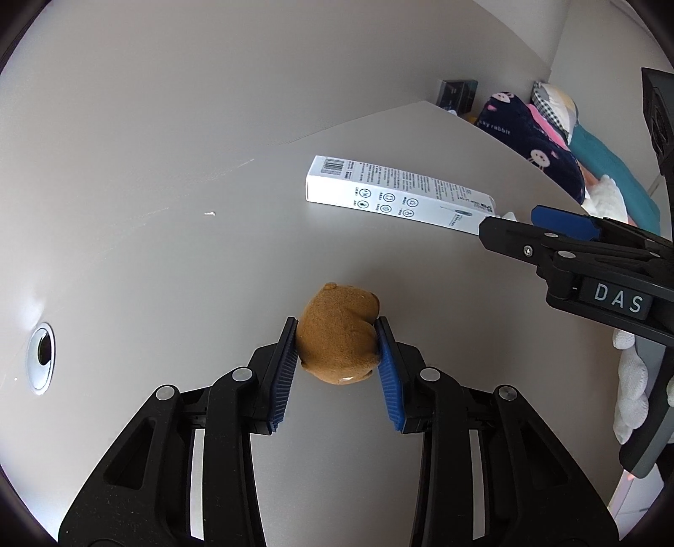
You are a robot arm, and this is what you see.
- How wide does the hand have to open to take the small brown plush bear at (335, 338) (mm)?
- Roughly 32 millimetres
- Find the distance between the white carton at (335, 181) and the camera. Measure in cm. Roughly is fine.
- Roughly 17 centimetres
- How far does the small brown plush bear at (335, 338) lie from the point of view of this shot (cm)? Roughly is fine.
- Roughly 10 centimetres
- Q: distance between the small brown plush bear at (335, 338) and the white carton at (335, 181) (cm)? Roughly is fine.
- Roughly 11 centimetres
